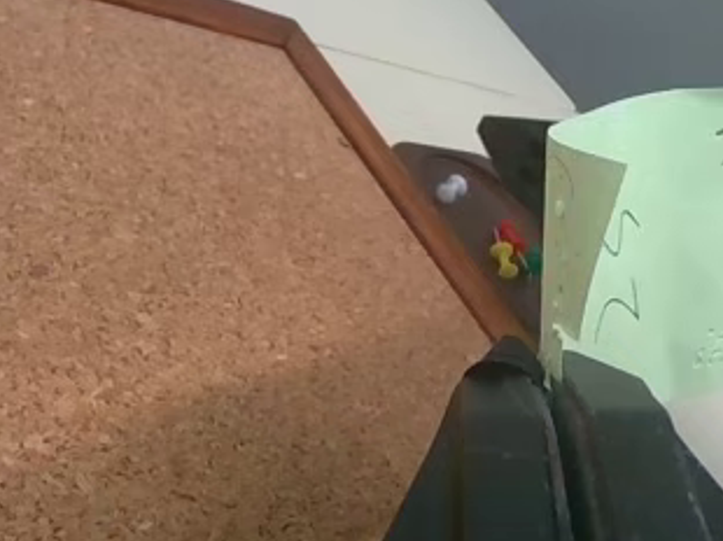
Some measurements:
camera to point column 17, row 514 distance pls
13.7 cm
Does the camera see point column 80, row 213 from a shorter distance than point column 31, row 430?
no
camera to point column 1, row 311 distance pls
16.1 cm
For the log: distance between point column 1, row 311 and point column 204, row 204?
6.9 cm
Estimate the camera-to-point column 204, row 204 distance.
22.2 cm
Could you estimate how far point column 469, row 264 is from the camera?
28.2 cm
